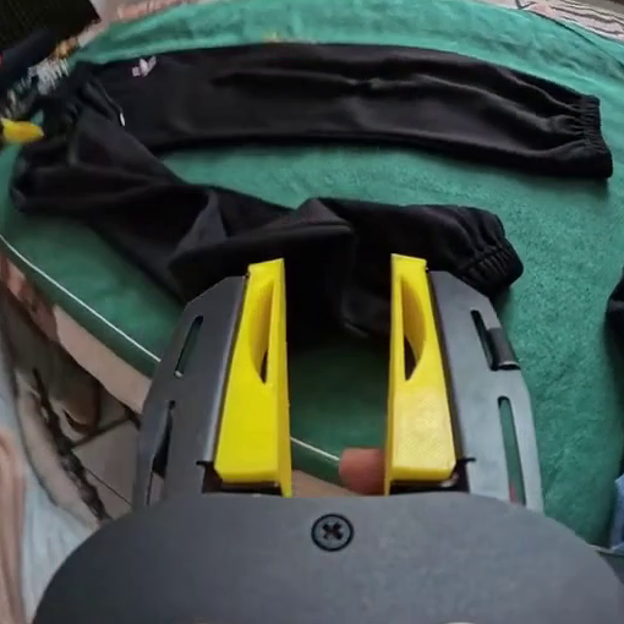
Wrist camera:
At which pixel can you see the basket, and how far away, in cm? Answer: basket not found
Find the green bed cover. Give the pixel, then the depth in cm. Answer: [536, 263], 51 centimetres
